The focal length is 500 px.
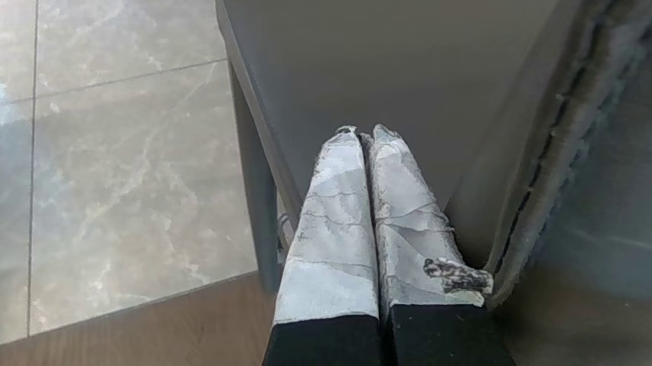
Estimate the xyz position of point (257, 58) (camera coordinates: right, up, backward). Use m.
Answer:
(-0.047, 0.087, -0.340)

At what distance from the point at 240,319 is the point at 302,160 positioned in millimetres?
620

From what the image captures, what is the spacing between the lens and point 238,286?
86.7 centimetres

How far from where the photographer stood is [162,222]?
0.945 metres

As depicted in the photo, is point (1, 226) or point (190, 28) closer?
point (1, 226)

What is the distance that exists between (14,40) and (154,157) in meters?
0.606

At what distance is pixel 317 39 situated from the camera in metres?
0.351

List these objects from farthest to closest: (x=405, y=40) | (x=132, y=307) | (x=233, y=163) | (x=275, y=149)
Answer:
1. (x=233, y=163)
2. (x=132, y=307)
3. (x=405, y=40)
4. (x=275, y=149)

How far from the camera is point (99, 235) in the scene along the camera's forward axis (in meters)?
0.922

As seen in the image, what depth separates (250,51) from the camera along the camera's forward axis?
344 mm

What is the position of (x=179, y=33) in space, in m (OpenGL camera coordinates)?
(-0.393, 0.404, -1.313)

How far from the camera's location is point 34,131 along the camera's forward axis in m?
1.079

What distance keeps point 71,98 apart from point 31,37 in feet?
0.962

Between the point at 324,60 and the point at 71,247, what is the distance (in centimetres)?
76.7

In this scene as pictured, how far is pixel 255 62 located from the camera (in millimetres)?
336

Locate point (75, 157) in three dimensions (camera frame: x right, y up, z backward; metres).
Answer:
(-0.531, 0.056, -1.037)

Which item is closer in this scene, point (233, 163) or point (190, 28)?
point (233, 163)

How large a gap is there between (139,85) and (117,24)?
0.901ft

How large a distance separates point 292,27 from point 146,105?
2.872 feet

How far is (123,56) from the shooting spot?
4.095 feet

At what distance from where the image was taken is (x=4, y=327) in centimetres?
81.0

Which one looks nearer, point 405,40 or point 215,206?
point 405,40

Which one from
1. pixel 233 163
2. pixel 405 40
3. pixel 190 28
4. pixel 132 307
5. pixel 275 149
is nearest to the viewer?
pixel 275 149
